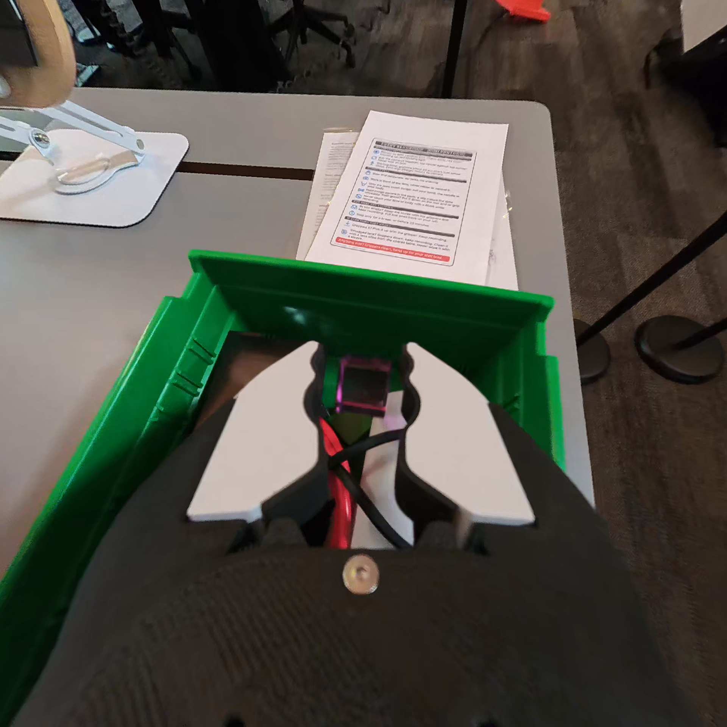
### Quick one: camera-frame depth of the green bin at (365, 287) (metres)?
0.180

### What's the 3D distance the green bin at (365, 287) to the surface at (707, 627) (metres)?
1.184

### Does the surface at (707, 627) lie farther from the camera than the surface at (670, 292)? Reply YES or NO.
NO

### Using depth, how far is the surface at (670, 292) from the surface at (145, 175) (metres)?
1.549

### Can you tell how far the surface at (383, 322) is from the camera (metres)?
0.206

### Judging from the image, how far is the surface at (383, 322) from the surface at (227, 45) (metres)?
2.176

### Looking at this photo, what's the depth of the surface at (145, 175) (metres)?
0.375

